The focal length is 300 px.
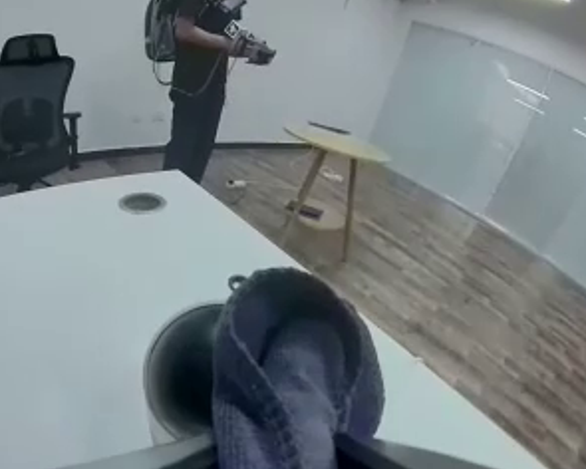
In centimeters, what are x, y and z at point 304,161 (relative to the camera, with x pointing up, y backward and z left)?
(85.3, -355.2, -13.9)

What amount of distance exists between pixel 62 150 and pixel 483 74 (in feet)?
14.882

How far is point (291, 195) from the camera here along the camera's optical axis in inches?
100.14

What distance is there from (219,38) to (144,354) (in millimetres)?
1412

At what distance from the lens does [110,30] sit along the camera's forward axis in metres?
1.849

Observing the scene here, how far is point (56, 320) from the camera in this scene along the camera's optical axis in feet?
0.664

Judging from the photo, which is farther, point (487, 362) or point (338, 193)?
point (338, 193)

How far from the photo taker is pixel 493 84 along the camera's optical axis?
3.407 meters

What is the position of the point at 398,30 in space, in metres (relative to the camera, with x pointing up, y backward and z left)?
(2.948, -3.906, -1.472)

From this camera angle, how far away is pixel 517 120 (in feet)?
10.818

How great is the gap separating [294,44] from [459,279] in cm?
283.1

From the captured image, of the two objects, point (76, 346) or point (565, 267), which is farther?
point (565, 267)

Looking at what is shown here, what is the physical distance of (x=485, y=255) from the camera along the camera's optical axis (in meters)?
2.639

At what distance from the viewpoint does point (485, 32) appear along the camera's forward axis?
10.823 feet

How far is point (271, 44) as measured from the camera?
2.885 metres

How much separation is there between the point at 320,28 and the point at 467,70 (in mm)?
2034

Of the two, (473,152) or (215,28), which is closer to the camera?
(215,28)

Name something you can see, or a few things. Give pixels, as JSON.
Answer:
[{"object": "cloth", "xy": [279, 464]}]
